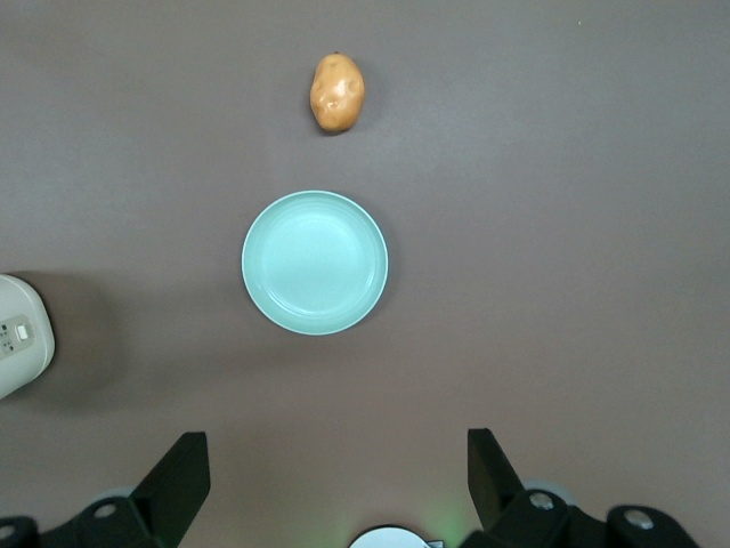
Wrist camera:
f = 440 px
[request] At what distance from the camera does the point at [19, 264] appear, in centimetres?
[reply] I'd say 60.7 cm.
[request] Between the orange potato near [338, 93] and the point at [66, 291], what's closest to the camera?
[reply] The orange potato near [338, 93], I think.
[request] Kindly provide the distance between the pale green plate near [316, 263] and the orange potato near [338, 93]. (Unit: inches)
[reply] roughly 8.8 in
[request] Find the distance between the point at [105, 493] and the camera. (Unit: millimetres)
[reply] About 671 mm.
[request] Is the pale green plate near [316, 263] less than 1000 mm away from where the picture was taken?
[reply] Yes
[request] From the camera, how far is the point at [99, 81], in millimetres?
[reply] About 569 mm from the camera.
